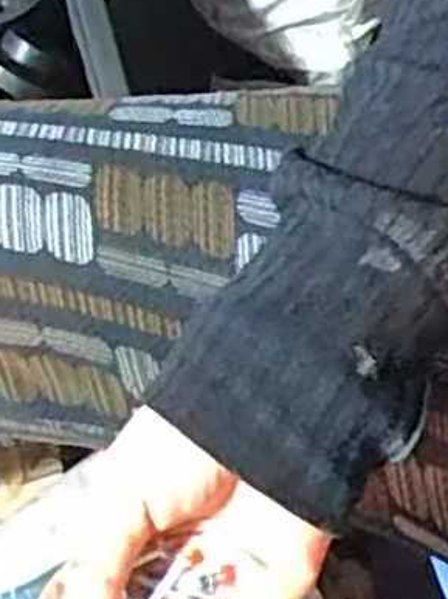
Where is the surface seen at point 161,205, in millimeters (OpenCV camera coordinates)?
(-25, -37, 414)

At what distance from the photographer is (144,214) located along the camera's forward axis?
413mm

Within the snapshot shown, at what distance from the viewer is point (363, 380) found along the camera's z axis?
0.33 meters

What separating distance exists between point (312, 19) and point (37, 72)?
26.3cm

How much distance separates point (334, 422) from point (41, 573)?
0.24 meters

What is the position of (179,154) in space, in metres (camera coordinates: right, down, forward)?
(-0.018, -0.059, 0.424)

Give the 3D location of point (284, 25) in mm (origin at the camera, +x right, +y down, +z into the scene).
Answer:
(48, -214, 800)

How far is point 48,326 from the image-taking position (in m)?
0.42

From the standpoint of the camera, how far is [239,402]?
32.4 centimetres

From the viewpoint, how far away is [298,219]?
13.55 inches

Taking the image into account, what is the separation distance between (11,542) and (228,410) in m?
0.24

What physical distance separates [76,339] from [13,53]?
0.28 m

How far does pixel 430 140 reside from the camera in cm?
33.9

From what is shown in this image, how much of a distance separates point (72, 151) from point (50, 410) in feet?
0.36

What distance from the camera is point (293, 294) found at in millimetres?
330

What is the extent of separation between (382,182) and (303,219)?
29 millimetres

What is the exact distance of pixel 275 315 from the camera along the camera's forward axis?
329 mm

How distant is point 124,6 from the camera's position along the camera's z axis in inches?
30.76
